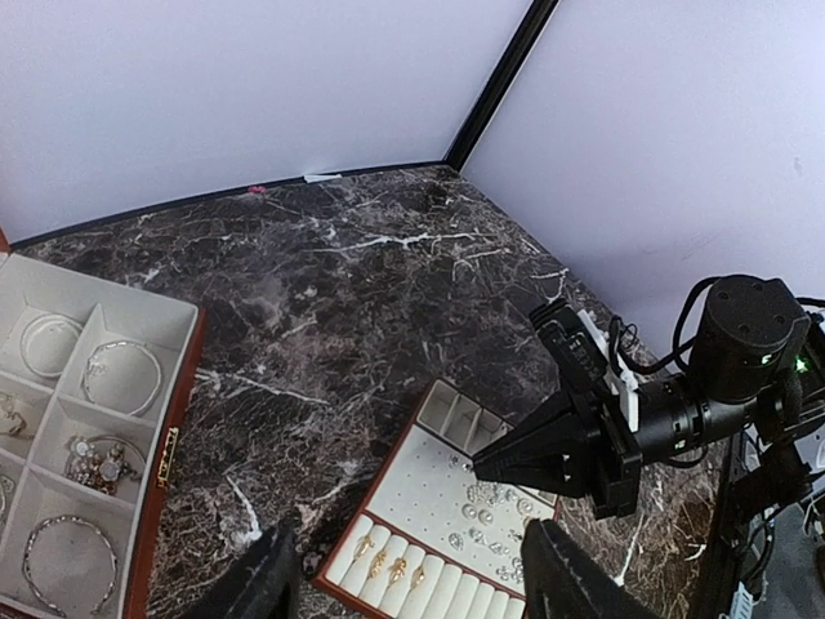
<question>Estimate the sideways and vertical offset of the wooden jewelry box near (x=428, y=547) from the gripper's line of sight. Use centimeters.</question>
<answer>Right by 2 cm / down by 18 cm</answer>
<question>Moving forward 8.2 cm along where it's aimed, does the hand stay short of the wooden jewelry box near (x=428, y=547)? True or false?</question>
<answer>True</answer>
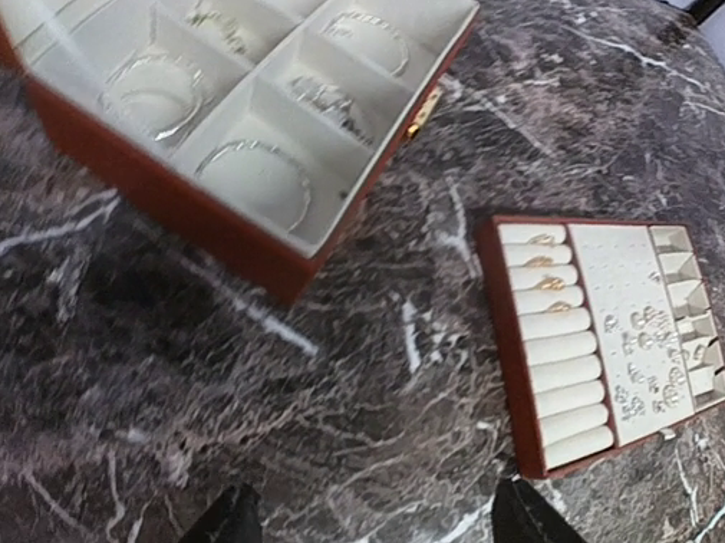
<question>Estimate the sideways and vertical offset of the wooden jewelry box near (x=253, y=94) from the gripper's line of sight. Use centimeters.</question>
<answer>Left by 7 cm / up by 6 cm</answer>
<question>Moving forward 43 cm along where it's aimed, does the hand stay short of the brown jewelry box near (x=501, y=293)? True or false?</question>
<answer>False</answer>
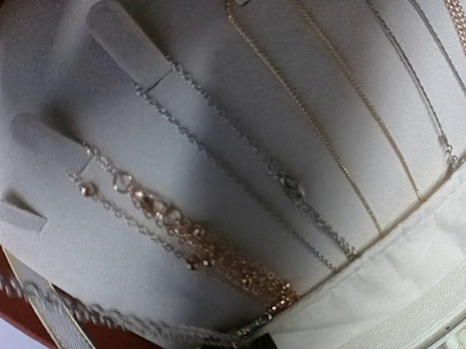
<question>Estimate the sideways and vertical offset of the jewelry near (x=303, y=12) from the gripper's line of sight. Use centimeters.</question>
<answer>Right by 1 cm / up by 10 cm</answer>
